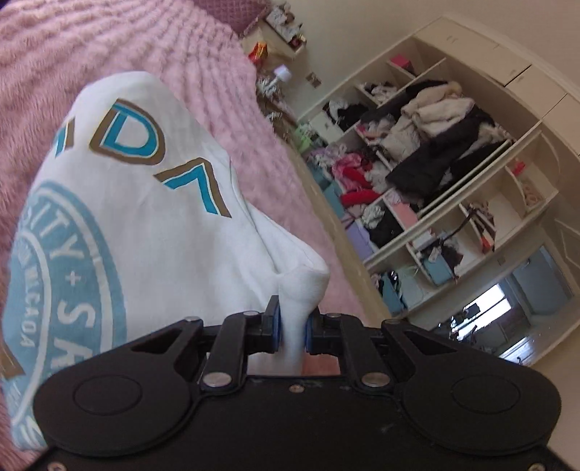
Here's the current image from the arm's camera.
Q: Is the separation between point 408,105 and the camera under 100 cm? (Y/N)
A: N
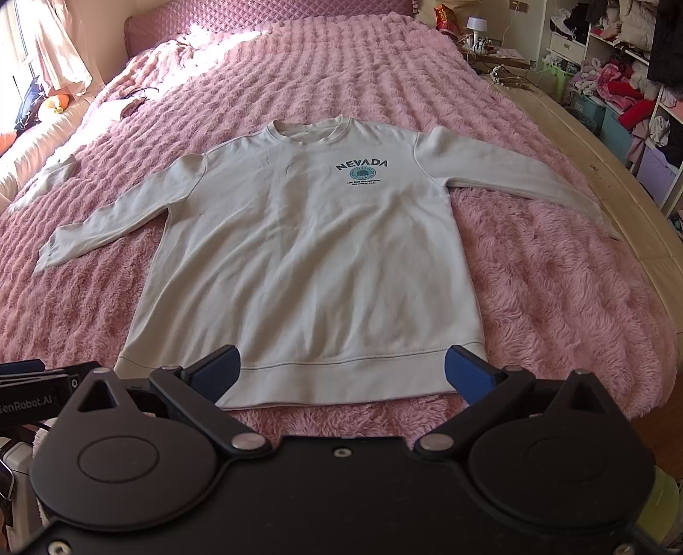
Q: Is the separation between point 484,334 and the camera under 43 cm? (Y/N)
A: Y
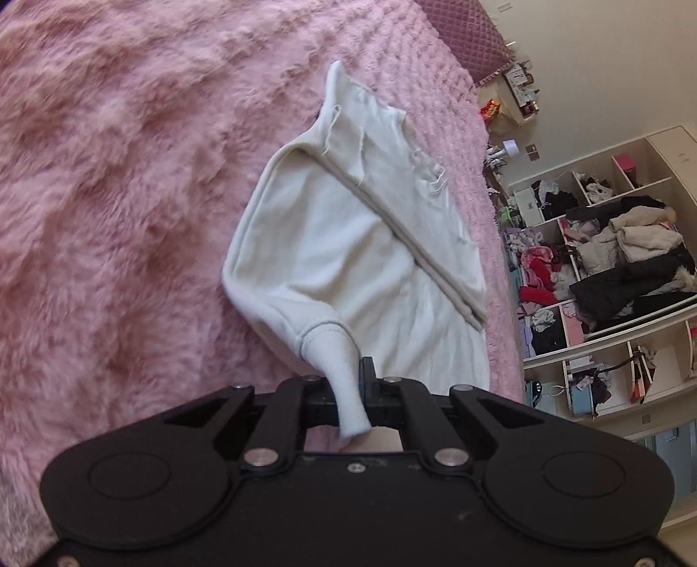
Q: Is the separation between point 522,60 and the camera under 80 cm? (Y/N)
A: N
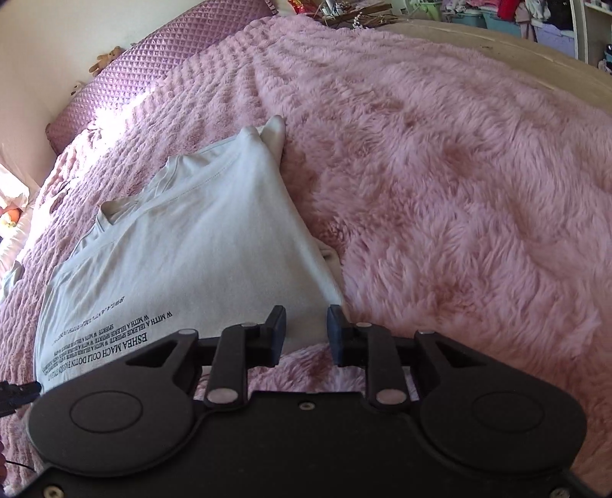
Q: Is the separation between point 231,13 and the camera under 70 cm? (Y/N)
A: N
